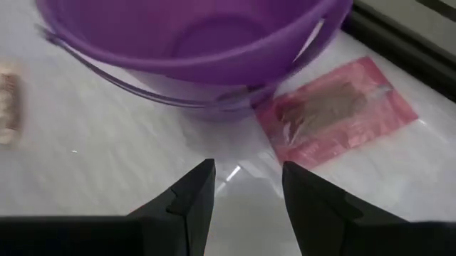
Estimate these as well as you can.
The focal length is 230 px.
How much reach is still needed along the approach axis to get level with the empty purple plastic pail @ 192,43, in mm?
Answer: 131 mm
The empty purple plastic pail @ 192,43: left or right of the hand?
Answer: left
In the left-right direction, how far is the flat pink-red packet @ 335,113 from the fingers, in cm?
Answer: 7.4 cm right
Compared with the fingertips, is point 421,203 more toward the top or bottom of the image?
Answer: bottom
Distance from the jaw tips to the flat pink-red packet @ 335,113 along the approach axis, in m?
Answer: 0.081 m
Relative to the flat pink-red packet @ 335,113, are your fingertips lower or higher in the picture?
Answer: lower
